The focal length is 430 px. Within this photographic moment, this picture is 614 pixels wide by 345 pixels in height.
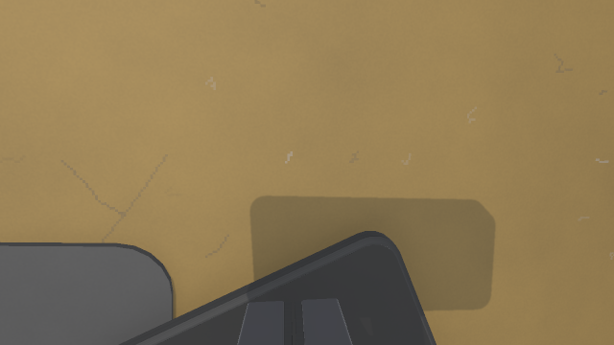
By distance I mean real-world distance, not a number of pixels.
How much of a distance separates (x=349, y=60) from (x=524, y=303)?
10.9 centimetres

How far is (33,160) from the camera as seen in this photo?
11.9 cm

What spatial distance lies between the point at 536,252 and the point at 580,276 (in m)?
0.02

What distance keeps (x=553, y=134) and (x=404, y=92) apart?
2.16 inches

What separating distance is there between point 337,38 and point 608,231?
12.1 centimetres

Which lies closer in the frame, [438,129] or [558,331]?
[438,129]

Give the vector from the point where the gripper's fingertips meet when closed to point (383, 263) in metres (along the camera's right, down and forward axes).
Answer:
(0.027, -0.013, 0.021)

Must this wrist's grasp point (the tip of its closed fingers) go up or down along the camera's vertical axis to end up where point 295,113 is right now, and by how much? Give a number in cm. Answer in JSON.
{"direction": "up", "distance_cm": 5.9}

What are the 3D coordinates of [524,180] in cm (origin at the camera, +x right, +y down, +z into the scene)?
(7.4, 0.3, 14.5)

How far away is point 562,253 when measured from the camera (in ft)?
0.51

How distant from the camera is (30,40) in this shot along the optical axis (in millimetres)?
113

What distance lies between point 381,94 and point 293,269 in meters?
0.06

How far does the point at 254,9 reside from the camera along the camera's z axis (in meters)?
0.12

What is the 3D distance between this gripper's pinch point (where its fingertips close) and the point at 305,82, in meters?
0.07

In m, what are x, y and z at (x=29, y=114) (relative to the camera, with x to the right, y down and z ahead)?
(-0.076, -0.016, 0.117)

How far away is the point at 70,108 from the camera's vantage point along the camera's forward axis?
11.8 cm

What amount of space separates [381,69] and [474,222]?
0.203 ft

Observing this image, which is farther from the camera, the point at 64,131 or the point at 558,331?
the point at 558,331

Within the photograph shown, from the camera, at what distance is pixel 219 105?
0.12 m

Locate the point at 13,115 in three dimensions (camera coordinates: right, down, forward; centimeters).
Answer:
(-8.0, -1.6, 11.6)

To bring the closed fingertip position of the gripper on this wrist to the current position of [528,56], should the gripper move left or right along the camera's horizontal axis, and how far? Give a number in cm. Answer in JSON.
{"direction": "right", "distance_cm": 7.4}

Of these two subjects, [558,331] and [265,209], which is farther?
[558,331]

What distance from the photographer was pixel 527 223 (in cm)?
14.9

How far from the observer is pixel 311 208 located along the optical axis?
135 millimetres

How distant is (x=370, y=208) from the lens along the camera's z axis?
0.14 meters
